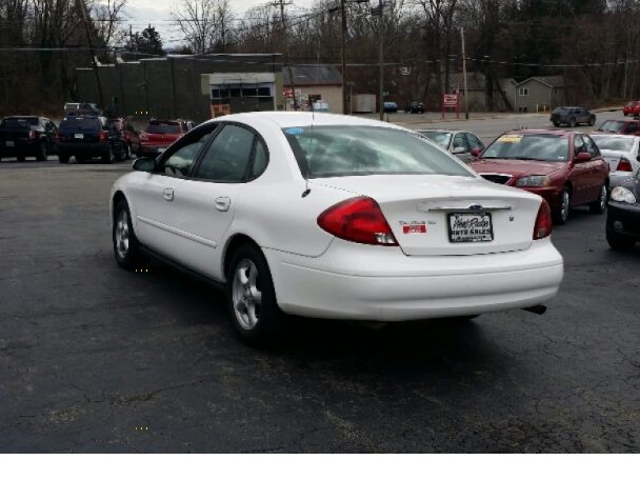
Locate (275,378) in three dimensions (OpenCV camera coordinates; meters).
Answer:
(-0.27, 0.83, 4.55)

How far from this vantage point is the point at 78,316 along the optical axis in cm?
586

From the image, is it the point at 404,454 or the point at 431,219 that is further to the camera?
the point at 431,219

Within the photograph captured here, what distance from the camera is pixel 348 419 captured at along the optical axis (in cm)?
395

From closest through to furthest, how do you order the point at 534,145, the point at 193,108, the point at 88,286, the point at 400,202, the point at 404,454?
the point at 404,454 < the point at 400,202 < the point at 88,286 < the point at 534,145 < the point at 193,108

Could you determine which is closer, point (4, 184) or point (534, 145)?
point (534, 145)

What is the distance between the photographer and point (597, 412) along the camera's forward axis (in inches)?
162

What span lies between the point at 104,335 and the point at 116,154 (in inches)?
956

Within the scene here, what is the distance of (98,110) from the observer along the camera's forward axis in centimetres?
4719

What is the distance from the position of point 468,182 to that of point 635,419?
181 centimetres

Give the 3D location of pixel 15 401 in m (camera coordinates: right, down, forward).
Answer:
(-1.65, 0.88, 4.16)

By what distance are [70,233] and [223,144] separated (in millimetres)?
4711

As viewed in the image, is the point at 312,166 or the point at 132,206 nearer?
the point at 312,166

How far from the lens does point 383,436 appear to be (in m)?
3.76

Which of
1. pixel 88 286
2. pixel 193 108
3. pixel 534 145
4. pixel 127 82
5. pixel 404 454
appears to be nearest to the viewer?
pixel 404 454

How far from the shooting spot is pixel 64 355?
495 centimetres

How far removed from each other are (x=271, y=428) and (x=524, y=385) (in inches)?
64.4

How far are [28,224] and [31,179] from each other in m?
8.86

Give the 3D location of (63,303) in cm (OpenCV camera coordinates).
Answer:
(-210, 52, 624)

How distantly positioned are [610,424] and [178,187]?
374 centimetres

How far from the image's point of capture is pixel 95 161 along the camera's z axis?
1131 inches

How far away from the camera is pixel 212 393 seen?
4.30m

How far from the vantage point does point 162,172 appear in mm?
6659
